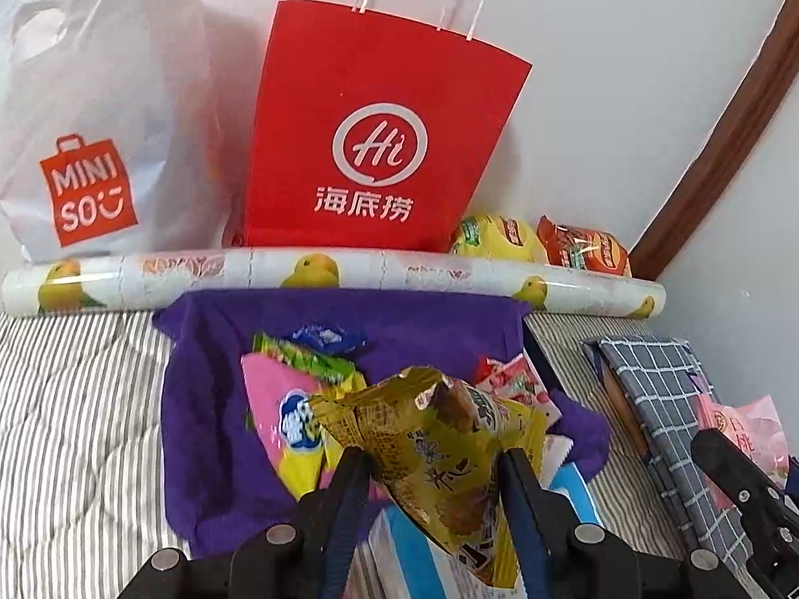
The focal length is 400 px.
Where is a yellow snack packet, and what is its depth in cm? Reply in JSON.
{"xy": [434, 434], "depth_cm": 10.6}
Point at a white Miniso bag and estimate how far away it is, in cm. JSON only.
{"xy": [133, 177], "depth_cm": 22.6}
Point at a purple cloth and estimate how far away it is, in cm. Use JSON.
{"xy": [222, 490], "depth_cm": 22.4}
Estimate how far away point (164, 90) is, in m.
0.19
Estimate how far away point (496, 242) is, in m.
0.48
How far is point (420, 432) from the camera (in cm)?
10.5
